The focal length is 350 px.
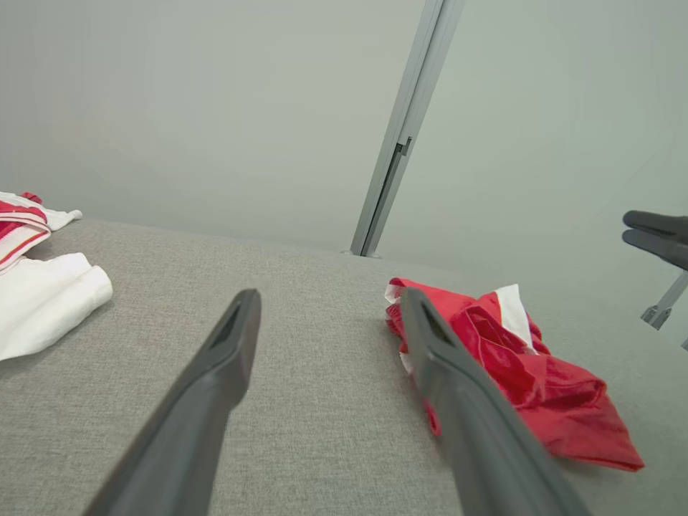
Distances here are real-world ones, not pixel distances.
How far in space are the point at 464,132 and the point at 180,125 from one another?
21.46 inches

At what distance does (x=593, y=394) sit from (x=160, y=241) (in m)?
0.423

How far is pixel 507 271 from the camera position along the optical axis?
92.2cm

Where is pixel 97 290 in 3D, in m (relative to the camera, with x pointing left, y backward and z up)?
(0.181, -0.253, -0.024)

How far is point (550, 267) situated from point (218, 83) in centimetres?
90.2

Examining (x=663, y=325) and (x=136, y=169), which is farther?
(x=663, y=325)

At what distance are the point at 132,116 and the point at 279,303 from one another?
19.07 inches

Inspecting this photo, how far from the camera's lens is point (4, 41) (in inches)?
19.68

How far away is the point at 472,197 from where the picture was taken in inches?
31.91

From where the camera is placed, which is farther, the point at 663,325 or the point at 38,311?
the point at 663,325

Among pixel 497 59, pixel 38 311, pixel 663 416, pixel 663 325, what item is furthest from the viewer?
pixel 663 325

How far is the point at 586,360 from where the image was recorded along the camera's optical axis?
0.383 meters

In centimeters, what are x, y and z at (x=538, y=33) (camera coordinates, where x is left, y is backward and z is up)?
(-36.6, -66.9, 42.3)

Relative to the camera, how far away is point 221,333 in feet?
0.276

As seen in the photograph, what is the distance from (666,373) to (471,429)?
1.712 feet

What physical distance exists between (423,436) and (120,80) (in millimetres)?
665

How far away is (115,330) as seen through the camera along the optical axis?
9.76 inches

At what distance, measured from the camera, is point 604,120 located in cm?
77.3

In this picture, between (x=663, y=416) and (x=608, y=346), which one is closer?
(x=663, y=416)

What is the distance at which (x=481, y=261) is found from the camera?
0.901 m

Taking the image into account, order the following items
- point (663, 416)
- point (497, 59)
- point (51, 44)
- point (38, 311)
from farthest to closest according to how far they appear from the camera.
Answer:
point (497, 59) > point (51, 44) > point (663, 416) > point (38, 311)

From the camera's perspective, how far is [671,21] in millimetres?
694

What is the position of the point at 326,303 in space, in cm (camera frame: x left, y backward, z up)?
(1.7, -34.6, -4.6)
